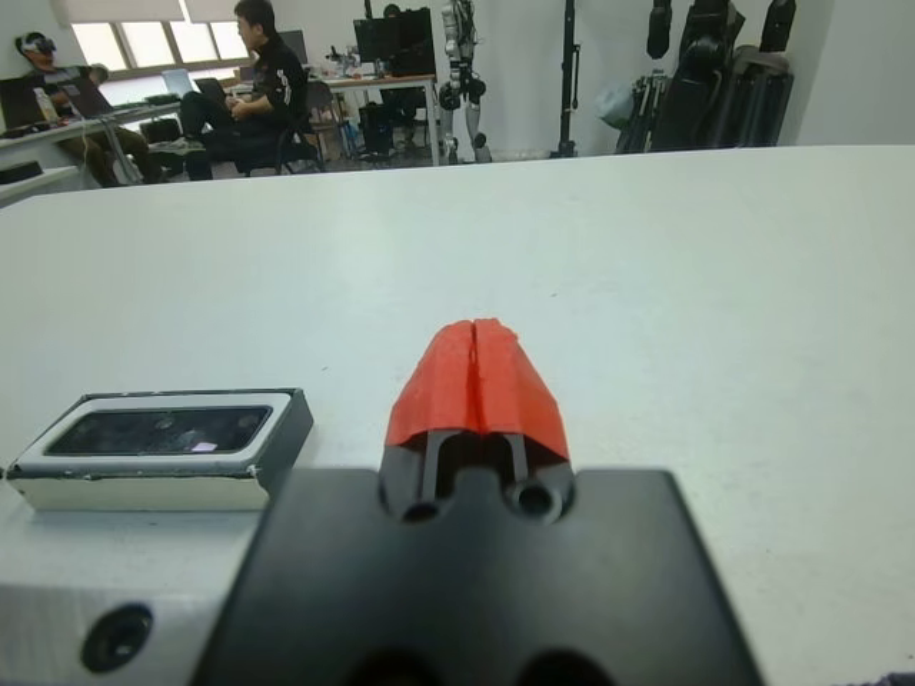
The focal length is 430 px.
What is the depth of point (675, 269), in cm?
29.4
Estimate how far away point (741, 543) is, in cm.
13.4
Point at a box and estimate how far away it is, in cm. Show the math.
Position in the image: (145, 492)
Opposite edges: (18, 456), (301, 448)
Size in pixels = √((301 - 18)² + (456 - 448)²) = 283 px
Real size ≈ 10.5 cm
Distance from the camera = focal length · real size / size in pixels = 430 · 10.5 / 283 = 16.0 cm
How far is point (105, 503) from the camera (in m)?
0.16
